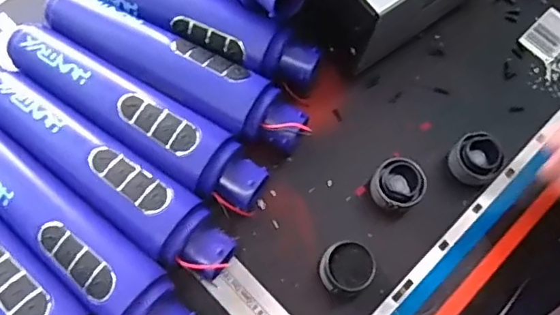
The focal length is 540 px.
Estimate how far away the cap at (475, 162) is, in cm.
33.2
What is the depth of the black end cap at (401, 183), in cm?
32.6
